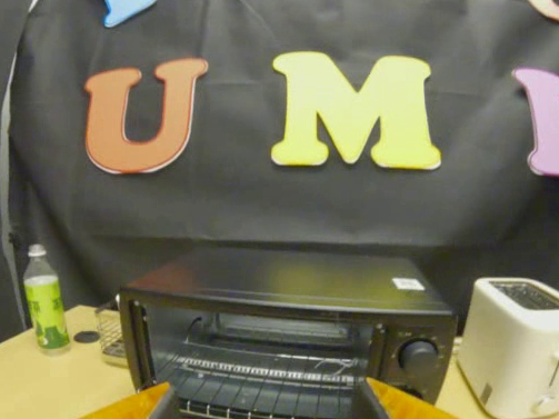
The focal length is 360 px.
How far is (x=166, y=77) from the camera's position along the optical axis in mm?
750

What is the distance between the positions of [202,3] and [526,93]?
81.3 cm

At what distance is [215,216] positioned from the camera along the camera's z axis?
27.91 inches

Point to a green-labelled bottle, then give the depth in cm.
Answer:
[45,299], 46.3 cm

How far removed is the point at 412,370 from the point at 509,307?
0.590ft

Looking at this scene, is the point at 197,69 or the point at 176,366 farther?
the point at 197,69

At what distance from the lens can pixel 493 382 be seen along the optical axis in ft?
1.132

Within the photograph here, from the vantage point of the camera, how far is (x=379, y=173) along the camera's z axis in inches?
27.48

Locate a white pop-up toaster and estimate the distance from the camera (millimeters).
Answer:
[528,347], 307 millimeters

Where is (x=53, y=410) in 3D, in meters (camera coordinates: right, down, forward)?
(-0.292, 0.282, 0.328)

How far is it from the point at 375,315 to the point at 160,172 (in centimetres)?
58.0

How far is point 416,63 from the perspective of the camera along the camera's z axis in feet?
2.373

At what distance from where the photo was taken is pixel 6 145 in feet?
2.433

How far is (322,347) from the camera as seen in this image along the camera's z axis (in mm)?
491

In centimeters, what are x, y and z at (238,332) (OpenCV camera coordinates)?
(-6.4, 21.9, 53.3)

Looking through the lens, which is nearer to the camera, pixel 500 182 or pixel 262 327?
pixel 262 327

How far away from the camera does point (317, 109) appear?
72.3 cm

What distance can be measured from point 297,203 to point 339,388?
0.408 m

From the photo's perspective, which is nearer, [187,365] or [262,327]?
[187,365]

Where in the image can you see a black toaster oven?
(286, 321)

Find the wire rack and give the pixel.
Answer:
(263, 388)
